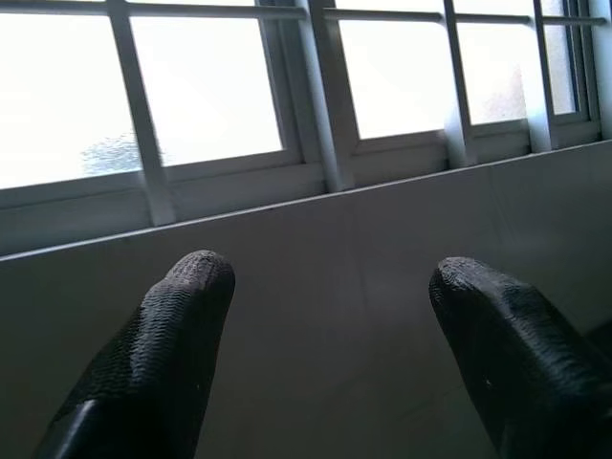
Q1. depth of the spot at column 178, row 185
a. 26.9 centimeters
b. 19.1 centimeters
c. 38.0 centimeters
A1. c

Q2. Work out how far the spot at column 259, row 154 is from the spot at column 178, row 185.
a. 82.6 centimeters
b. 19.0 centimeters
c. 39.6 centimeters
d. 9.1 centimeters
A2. d

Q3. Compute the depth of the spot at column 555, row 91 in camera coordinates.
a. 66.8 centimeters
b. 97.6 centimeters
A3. a

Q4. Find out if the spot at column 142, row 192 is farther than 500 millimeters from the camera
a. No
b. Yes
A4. a

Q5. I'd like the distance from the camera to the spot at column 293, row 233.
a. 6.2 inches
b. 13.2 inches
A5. b

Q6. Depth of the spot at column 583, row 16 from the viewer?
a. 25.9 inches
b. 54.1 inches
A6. a

